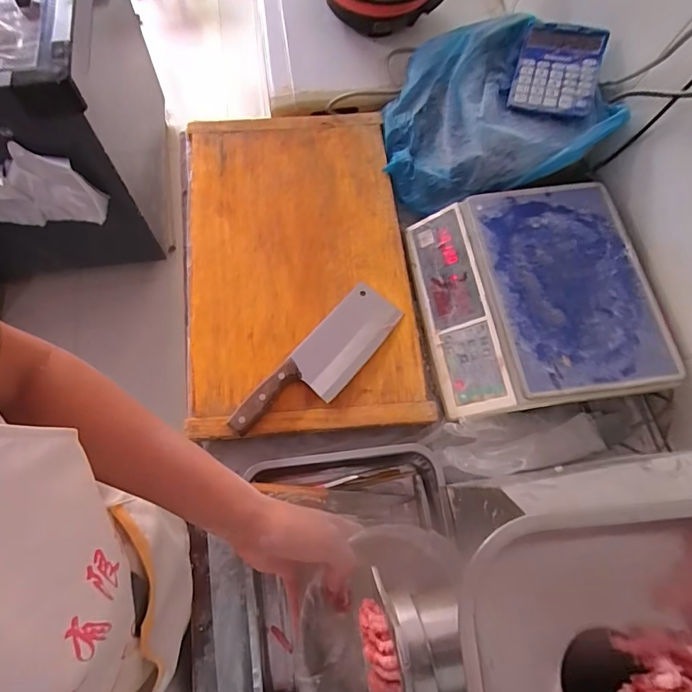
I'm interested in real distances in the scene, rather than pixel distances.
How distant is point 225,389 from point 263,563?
0.877 feet

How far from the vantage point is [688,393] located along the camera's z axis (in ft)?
2.21

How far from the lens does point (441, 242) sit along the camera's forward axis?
0.72m

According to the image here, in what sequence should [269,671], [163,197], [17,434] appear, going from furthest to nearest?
[163,197] → [269,671] → [17,434]

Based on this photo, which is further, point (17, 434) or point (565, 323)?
point (565, 323)

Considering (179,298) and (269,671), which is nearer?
(269,671)

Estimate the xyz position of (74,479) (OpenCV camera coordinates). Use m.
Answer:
(-0.186, 0.091, 0.280)

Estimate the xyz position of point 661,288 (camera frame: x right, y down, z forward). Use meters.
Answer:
(0.448, -0.085, 0.673)

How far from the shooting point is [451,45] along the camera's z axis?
28.66 inches

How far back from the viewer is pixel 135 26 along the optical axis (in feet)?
4.70

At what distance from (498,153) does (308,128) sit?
0.34 metres

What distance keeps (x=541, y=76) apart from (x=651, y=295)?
1.225 ft

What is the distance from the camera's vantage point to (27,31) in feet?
3.24

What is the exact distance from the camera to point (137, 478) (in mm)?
388

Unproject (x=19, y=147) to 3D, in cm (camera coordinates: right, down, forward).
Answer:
(-74.2, -45.1, 88.5)

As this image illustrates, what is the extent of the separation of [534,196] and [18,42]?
1.33 metres

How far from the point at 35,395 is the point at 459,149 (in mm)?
685

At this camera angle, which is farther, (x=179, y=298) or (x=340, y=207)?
(x=179, y=298)

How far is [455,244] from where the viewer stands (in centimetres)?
70.5

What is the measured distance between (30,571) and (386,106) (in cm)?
87.7

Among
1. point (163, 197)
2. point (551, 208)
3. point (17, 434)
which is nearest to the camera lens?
point (17, 434)

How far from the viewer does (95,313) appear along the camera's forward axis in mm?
1567

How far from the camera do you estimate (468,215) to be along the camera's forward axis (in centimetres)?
70.3
